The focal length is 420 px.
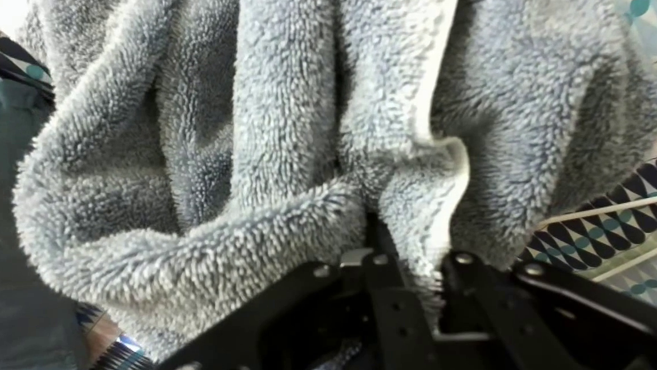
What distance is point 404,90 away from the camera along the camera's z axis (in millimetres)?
132

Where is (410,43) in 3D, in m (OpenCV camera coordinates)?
(0.026, -0.045, 0.133)

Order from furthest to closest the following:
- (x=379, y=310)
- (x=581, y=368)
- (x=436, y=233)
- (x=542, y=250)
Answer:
1. (x=542, y=250)
2. (x=436, y=233)
3. (x=379, y=310)
4. (x=581, y=368)

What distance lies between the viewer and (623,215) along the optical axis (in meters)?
0.470

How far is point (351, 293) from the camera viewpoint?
12.0cm

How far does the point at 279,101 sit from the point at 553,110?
87 millimetres

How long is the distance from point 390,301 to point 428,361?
0.074 feet

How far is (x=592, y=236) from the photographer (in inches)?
19.41

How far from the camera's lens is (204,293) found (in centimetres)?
12.5

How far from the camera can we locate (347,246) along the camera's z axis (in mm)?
141

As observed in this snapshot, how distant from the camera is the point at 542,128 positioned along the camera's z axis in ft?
0.439

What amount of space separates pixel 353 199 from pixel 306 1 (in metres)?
0.067

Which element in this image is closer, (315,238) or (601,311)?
(601,311)

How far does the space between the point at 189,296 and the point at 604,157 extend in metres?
0.147

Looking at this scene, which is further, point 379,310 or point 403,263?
point 403,263

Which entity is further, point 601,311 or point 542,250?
point 542,250

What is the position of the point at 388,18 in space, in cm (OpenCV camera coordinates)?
(1.9, -5.4, 13.6)

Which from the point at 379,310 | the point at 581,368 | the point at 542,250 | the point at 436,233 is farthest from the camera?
the point at 542,250

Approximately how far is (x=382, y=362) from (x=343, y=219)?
0.063 m

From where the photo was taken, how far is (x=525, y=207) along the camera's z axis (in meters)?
0.137

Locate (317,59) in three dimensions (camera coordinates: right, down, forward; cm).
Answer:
(-0.4, -4.1, 13.9)

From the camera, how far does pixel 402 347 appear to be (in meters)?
0.083
